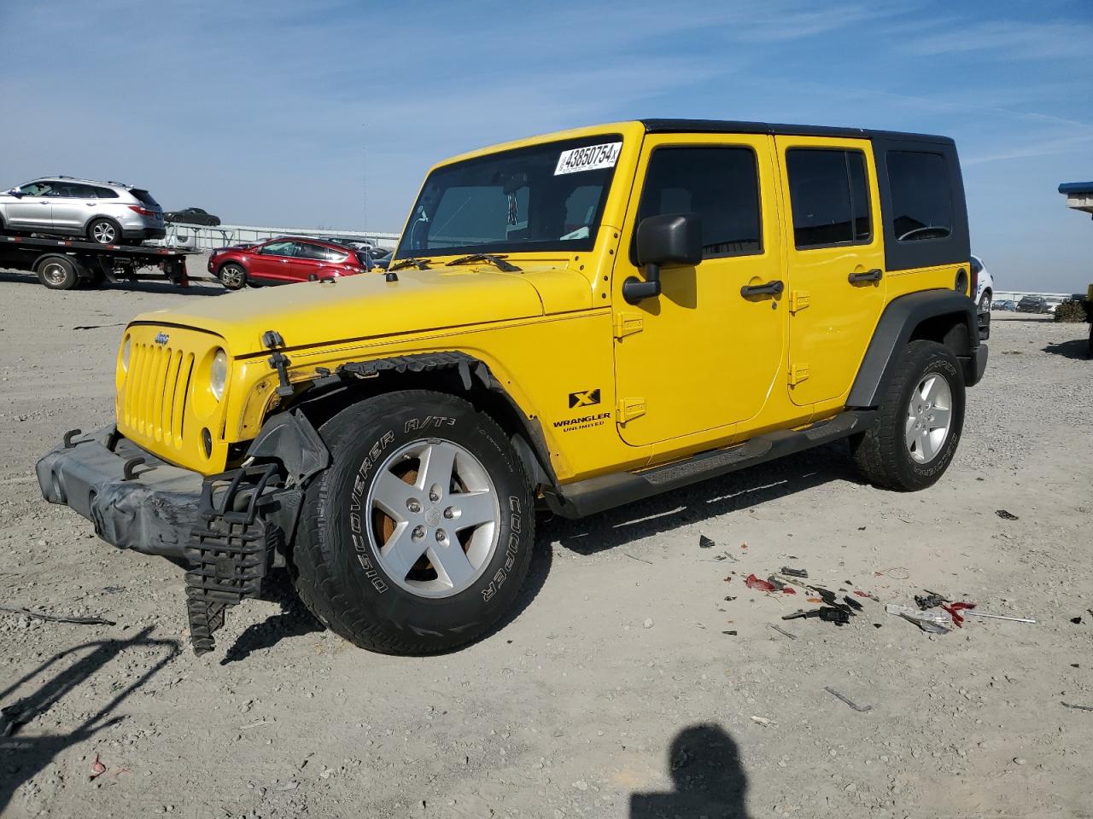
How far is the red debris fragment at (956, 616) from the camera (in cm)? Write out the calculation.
Endpoints: (941, 606), (964, 621)
True size ≈ 12.6 cm
Size in the image = √((964 - 941)² + (621 - 606)²) = 27 px
Focal length ≈ 880 px
Depth = focal length × true size / size in the image = 880 × 12.6 / 27 = 410.7 cm
